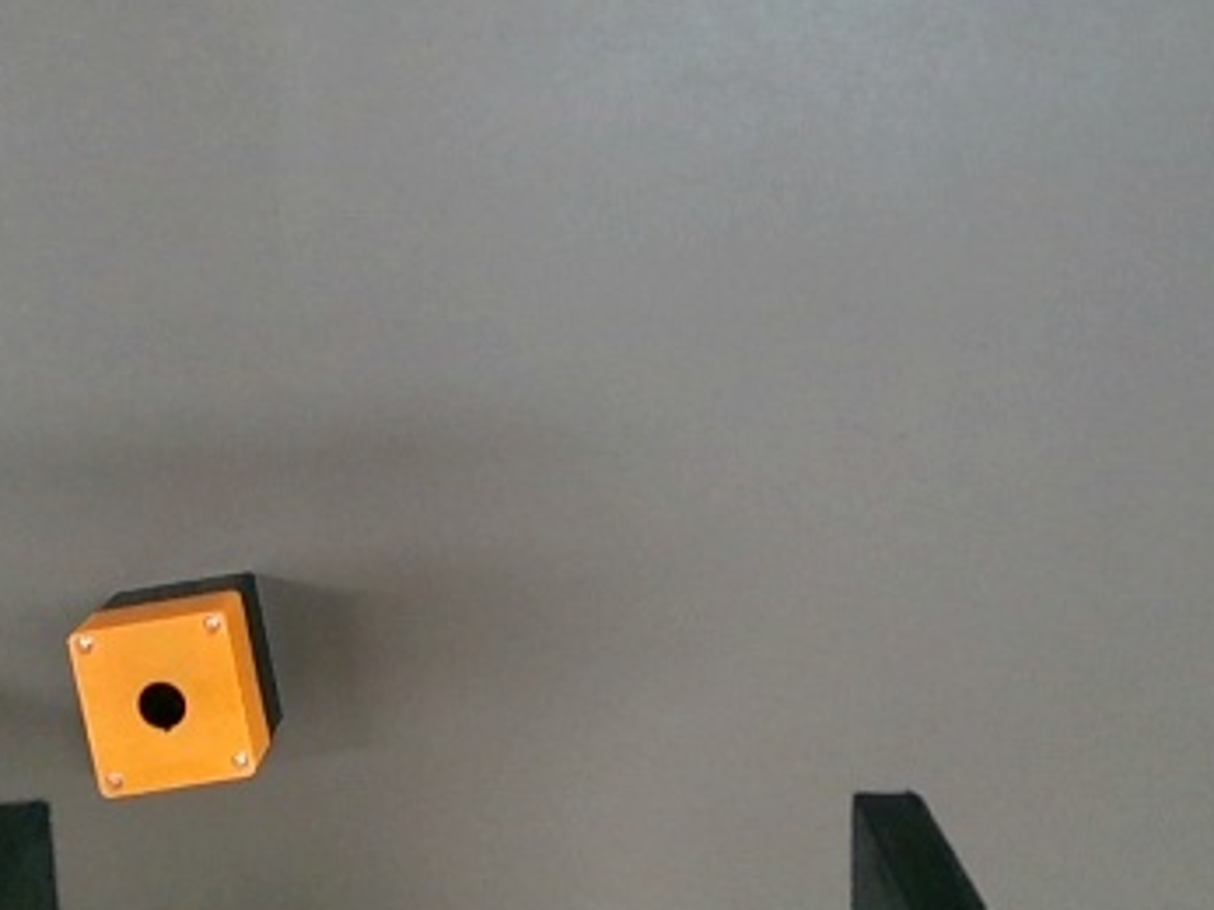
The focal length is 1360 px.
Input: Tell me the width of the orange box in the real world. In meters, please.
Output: 0.08
